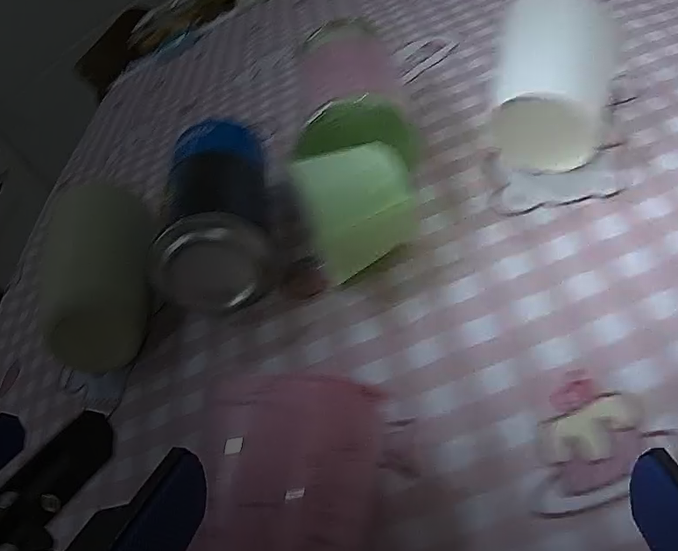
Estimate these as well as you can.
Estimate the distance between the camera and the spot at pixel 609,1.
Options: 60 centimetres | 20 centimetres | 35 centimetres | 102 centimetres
35 centimetres
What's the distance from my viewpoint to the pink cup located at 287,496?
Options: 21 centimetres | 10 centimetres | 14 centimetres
14 centimetres
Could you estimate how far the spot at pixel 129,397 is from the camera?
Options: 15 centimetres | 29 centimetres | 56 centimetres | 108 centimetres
29 centimetres
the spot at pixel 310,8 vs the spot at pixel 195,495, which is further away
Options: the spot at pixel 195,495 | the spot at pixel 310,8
the spot at pixel 310,8
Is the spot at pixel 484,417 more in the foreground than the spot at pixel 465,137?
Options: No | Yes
Yes
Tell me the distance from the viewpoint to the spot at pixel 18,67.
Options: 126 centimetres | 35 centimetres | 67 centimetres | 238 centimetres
126 centimetres
